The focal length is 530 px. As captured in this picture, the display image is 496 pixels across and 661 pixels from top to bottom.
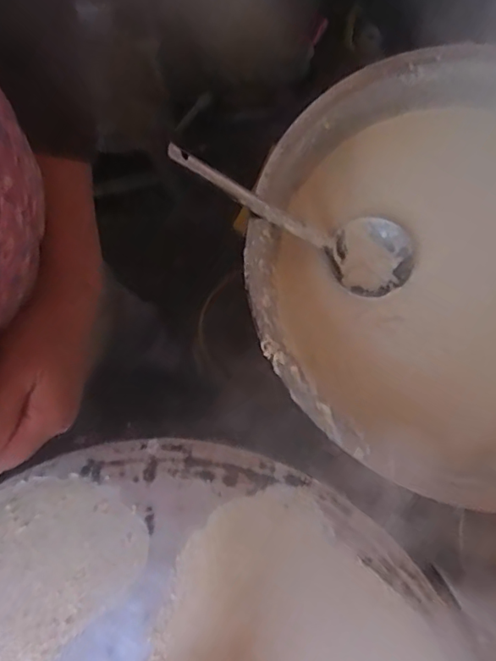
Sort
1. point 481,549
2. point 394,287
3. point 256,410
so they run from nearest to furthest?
point 394,287
point 481,549
point 256,410

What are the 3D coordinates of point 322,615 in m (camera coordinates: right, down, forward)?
(0.070, 0.268, 0.505)

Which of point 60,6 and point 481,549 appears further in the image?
point 60,6

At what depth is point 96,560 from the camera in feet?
1.688

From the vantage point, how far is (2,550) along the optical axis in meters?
0.521

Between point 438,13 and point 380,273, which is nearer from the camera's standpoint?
point 380,273

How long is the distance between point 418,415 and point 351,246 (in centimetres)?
23.4

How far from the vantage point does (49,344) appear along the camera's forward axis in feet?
1.031

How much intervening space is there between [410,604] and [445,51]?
639 millimetres

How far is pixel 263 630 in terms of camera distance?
1.639 ft

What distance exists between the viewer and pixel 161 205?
1.180 meters

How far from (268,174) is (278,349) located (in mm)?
209

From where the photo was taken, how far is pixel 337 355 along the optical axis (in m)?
0.665

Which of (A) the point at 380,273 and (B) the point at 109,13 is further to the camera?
(B) the point at 109,13

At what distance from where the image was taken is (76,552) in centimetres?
51.7

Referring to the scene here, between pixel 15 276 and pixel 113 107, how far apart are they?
2.784 ft

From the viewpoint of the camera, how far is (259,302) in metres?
0.601

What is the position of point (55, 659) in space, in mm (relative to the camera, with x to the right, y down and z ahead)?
(-177, 303, 492)

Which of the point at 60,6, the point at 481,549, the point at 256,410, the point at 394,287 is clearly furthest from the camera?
the point at 256,410

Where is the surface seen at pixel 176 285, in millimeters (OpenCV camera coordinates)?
(-163, -102, 1216)

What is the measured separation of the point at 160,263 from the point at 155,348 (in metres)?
0.193

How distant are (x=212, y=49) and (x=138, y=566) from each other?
2.917 feet

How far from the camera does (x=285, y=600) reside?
1.663 feet
